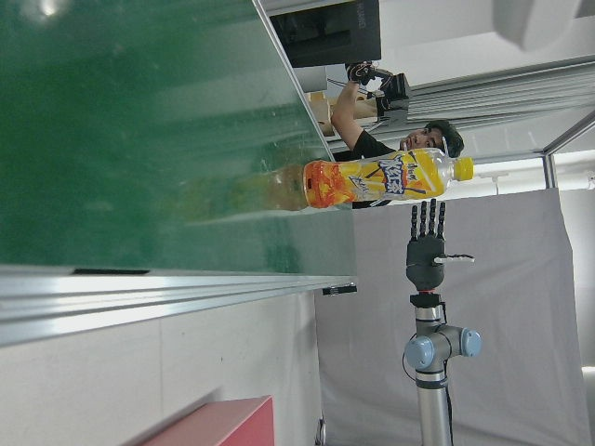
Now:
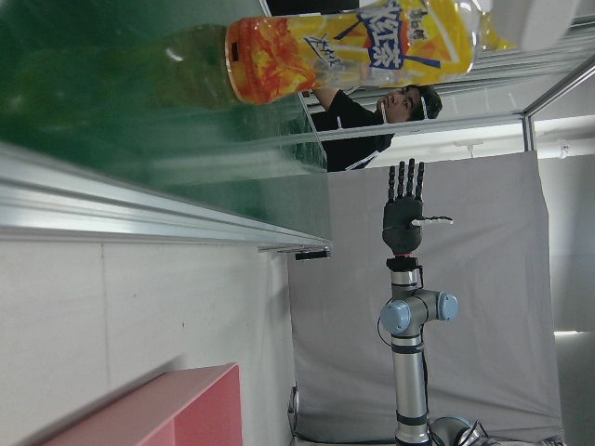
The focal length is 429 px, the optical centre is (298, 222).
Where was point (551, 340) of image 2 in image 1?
[580, 377]
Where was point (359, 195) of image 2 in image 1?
[383, 231]
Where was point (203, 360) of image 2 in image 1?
[238, 391]
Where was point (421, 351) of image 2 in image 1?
[445, 387]
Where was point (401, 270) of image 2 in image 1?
[424, 307]
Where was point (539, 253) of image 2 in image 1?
[564, 289]
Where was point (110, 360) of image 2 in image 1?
[163, 391]
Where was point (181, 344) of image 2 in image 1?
[220, 376]
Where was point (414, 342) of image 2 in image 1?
[438, 377]
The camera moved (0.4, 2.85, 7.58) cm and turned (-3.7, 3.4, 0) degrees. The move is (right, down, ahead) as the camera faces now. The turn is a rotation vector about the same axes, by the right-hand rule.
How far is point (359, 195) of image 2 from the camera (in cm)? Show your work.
In image 1: (383, 231)
Lens distortion: small
Corrected for the turn = (383, 231) rotated by (3.7, -3.4, 0) degrees = (357, 203)
Shift in y = 203 - 195 = 8 px, too small to triangulate
Depth ≈ 158.3 cm
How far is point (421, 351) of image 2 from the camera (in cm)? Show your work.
In image 1: (445, 387)
Lens distortion: small
Corrected for the turn = (445, 387) rotated by (3.7, -3.4, 0) degrees = (414, 353)
Shift in x = 414 - 421 = -7 px, too small to triangulate
Depth ≈ 107.6 cm
